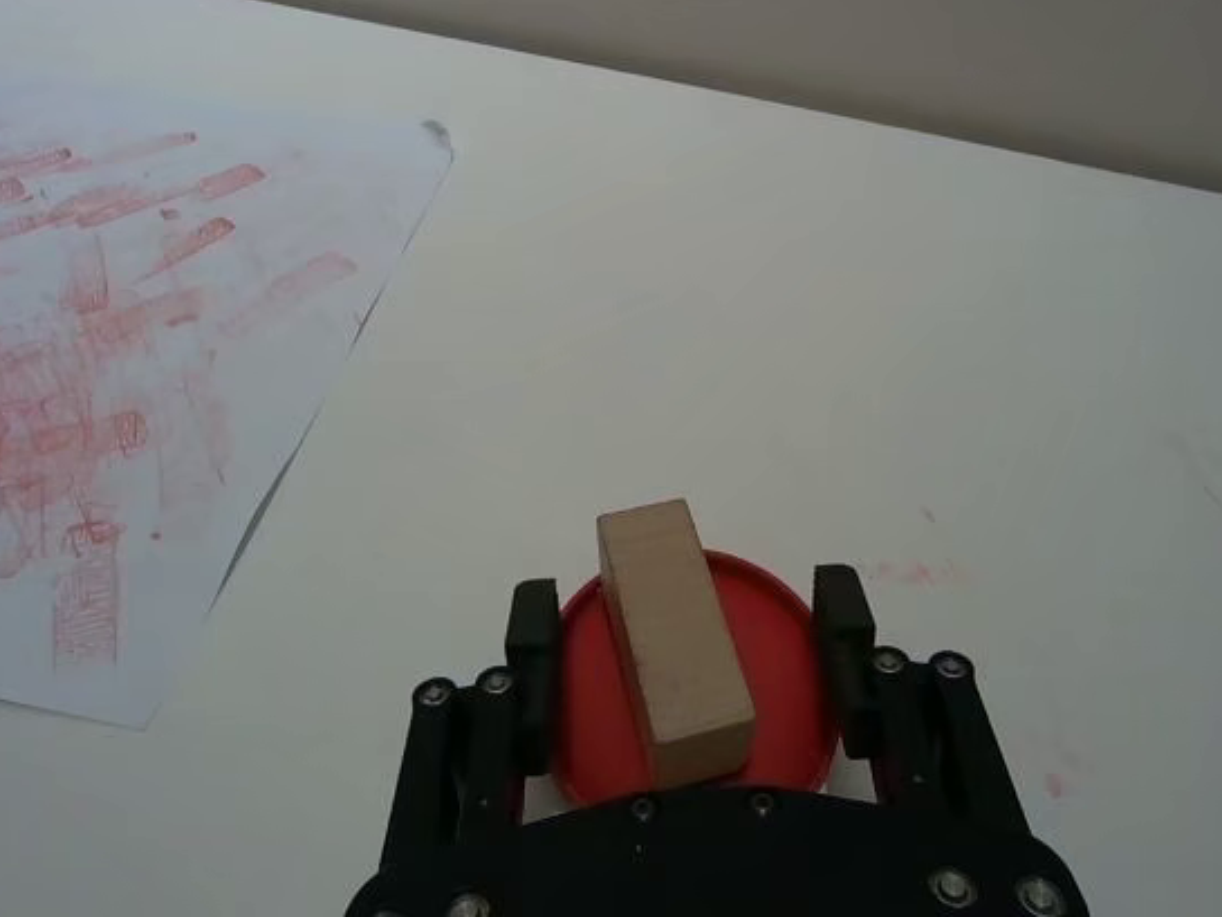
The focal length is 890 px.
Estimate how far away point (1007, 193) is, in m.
0.301
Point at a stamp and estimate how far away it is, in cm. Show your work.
Pixel: (673, 640)
Edges: (626, 655), (728, 628)
Size in the image = sqrt((728 - 626)**2 + (655 - 628)**2) = 106 px
Real size ~ 1.9 cm
Depth = focal length * real size / size in the image = 890 * 1.9 / 106 = 16.0 cm
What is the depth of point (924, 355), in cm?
25.7
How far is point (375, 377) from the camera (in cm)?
24.1
